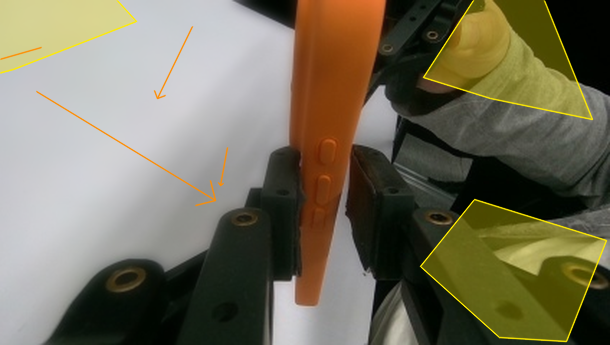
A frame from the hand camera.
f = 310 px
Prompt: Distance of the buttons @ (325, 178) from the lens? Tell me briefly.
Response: 97 millimetres from the camera.

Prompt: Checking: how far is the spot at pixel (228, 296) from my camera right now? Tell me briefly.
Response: The spot at pixel (228, 296) sits about 50 millimetres away.

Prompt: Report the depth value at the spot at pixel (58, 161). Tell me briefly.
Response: 232 millimetres.

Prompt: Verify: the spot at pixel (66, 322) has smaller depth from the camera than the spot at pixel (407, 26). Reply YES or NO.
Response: YES

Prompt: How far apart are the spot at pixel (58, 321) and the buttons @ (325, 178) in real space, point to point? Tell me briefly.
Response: It's about 185 millimetres.

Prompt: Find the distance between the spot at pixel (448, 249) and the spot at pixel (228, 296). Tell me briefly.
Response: It's about 43 millimetres.

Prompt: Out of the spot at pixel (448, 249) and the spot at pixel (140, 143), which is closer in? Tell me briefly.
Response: The spot at pixel (448, 249), it seems.

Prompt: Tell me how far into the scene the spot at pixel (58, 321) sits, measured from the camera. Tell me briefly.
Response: The camera is 175 millimetres from the spot at pixel (58, 321).

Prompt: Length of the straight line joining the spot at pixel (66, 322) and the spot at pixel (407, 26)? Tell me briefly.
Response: 163 millimetres

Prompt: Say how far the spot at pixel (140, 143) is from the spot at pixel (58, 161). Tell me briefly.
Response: approx 58 millimetres

